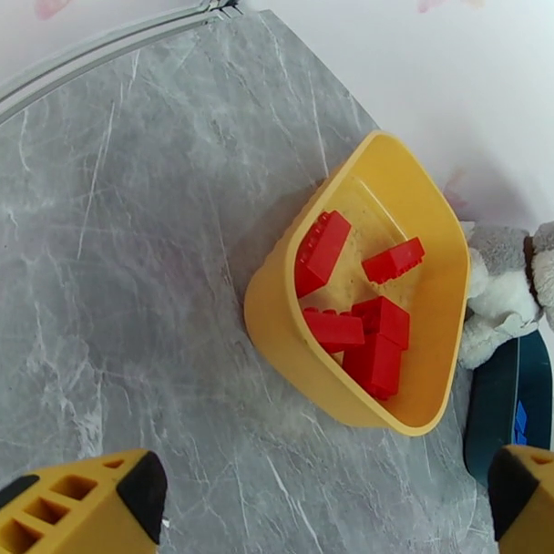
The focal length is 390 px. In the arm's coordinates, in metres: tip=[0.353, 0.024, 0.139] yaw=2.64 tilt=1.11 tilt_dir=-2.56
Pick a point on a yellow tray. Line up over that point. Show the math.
Yellow tray: pixel (277, 337)
Spot straight below the gripper: (163, 451)
Offset right in the picture: about 0.048 m
Offset up in the picture: about 0.069 m
Picture right, in the arm's axes = (cos(yaw), sin(yaw)) = (cos(2.64), sin(2.64)) = (-0.877, 0.481)
Picture up, in the arm's axes = (-sin(yaw), cos(yaw)) = (-0.481, -0.877)
Move = offset right * picture right + offset up * picture up = 0.048 * (-0.877, 0.481) + 0.069 * (-0.481, -0.877) = (-0.075, -0.037) m
Target = tip + move = (0.353, 0.024) + (-0.075, -0.037) = (0.278, -0.013) m
Length of the move = sqrt((-0.075)^2 + (-0.037)^2) = 0.084 m
Lined up to begin with (within 0.02 m)? 0.084 >= 0.02, so no
